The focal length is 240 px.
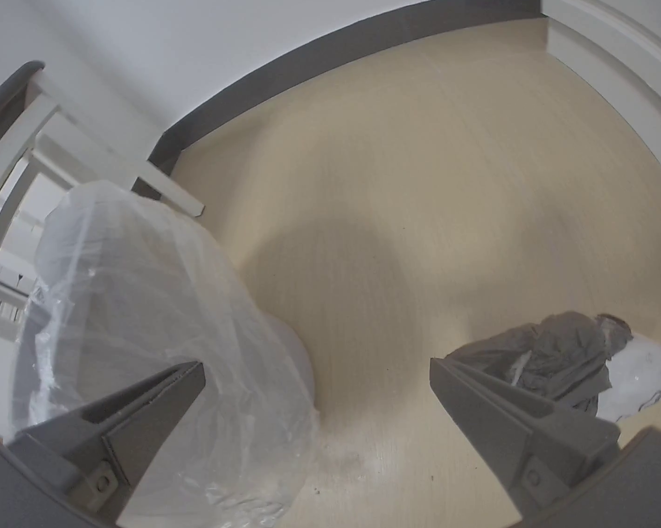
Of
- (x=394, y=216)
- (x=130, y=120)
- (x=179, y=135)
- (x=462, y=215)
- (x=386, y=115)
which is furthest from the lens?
(x=179, y=135)

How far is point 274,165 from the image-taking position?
439mm

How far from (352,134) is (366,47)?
1.112 ft

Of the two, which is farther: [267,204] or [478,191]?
[267,204]

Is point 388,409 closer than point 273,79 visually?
Yes

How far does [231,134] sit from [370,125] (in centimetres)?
42.7

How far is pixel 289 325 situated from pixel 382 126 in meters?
0.348

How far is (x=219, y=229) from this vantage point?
1.398ft

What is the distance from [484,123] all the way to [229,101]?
2.168 feet

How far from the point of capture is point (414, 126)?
34.2 cm

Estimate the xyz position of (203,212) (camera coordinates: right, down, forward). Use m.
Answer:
(-0.277, -0.109, 0.476)

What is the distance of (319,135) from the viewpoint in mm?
422

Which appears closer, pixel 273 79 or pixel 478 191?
pixel 478 191

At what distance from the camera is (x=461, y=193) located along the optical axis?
10.66 inches

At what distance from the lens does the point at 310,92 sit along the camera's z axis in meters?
0.513

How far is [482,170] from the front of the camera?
27.0 cm

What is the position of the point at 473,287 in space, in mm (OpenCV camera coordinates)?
(147, 25, 229)

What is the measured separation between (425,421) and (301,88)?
722mm

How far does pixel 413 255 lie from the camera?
26.8 cm

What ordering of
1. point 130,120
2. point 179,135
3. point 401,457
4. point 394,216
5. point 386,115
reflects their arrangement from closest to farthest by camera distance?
1. point 401,457
2. point 394,216
3. point 386,115
4. point 130,120
5. point 179,135

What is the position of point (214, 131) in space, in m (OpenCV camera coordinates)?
(-0.372, -0.426, 0.656)

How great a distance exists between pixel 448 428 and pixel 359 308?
0.496 feet

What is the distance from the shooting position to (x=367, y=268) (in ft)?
0.933
